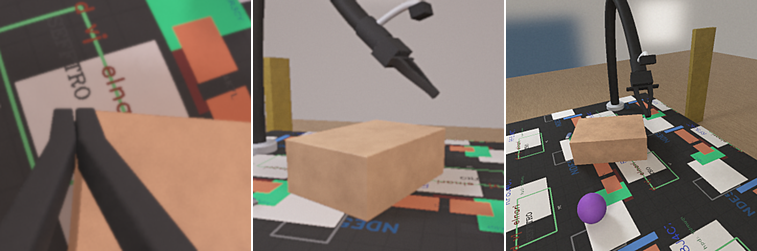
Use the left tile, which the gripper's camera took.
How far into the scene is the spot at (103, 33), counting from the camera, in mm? Estimated at 319 mm.
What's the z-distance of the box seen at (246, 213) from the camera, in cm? Its depth is about 21.1 cm.
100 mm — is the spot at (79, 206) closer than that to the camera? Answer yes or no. no
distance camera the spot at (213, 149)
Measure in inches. That's 8.5 in.
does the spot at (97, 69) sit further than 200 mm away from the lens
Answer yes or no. yes
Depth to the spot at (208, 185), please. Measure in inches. Its depth is about 8.3 in.
